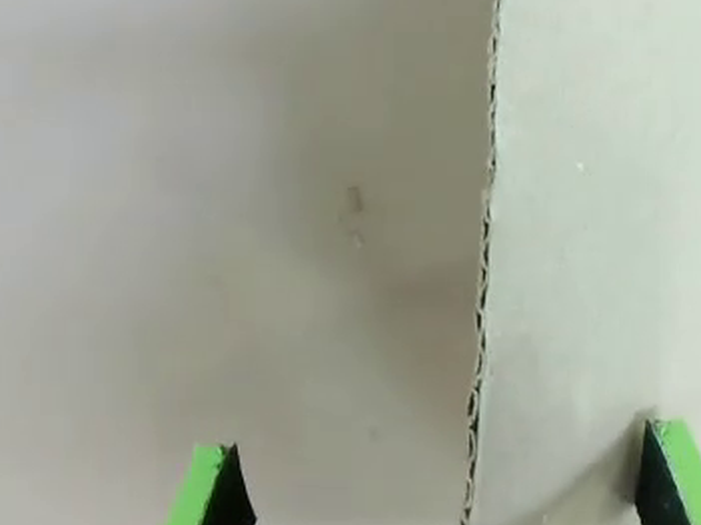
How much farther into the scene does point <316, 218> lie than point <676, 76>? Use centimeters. about 15.1 cm
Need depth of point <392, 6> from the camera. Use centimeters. about 26.2 cm
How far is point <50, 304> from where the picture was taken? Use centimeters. about 26.9 cm
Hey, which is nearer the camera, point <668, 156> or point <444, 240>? point <668, 156>
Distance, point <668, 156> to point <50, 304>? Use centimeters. about 23.2 cm
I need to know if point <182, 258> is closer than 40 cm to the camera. yes
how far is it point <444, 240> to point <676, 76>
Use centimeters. about 16.0 cm
